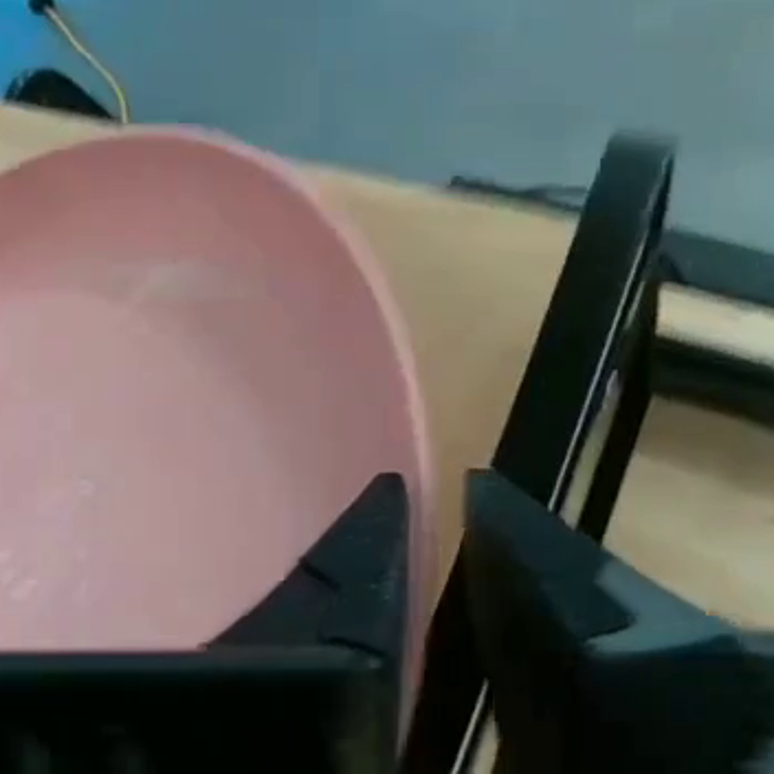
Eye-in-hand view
Tell me the sideways distance I'd have to cover to line up with the black post at (596, 313).
[A] right 27 mm
[B] left 27 mm
Answer: A
Distance from the jaw tips to the black post at (596, 313) along the approach axis? Give it in millimetres.
Answer: 19 mm
